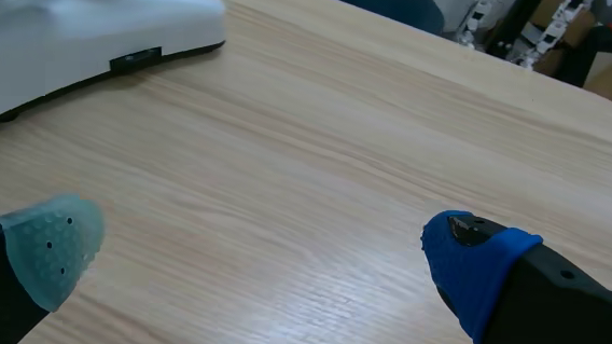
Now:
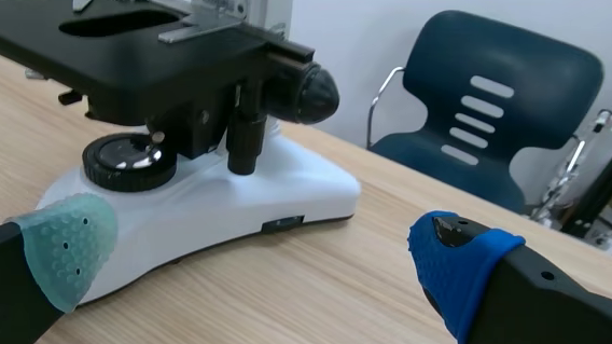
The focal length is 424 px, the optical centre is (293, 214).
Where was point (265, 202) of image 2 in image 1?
[105, 33]
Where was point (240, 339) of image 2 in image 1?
[97, 191]
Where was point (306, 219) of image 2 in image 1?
[165, 51]
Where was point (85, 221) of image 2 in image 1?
on the gripper
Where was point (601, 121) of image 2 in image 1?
out of view
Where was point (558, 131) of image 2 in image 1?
out of view
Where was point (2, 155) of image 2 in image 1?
out of view
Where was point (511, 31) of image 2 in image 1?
out of view
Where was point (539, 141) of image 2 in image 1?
out of view
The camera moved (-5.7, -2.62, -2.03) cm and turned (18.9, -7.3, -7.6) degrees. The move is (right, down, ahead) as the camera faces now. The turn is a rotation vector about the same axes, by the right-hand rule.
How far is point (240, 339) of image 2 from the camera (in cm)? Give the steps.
In image 1: (97, 191)
Lens distortion: small
With the camera's turn undone = (97, 191) rotated by (-18.9, 7.3, 7.6) degrees = (151, 309)
Shift in x = 151 - 240 = -89 px
Pixels from centre = 151 - 293 = -142 px
Depth = (focal length * move right - pixels from centre * move ahead) / shift = (424 * (-5.7) - (-142) * (-2.03)) / (-89) = (-2416.8 - 288.26) / (-89) = -2705.06 / (-89) = 30.4 cm
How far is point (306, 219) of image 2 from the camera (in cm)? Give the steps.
In image 1: (165, 51)
Lens distortion: small
With the camera's turn undone = (165, 51) rotated by (-18.9, 7.3, 7.6) degrees = (241, 190)
Shift in x = 241 - 306 = -65 px
Pixels from centre = 241 - 293 = -52 px
Depth = (focal length * move right - pixels from centre * move ahead) / shift = (424 * (-5.7) - (-52) * (-2.03)) / (-65) = (-2416.8 - 105.56) / (-65) = -2522.36 / (-65) = 38.8 cm
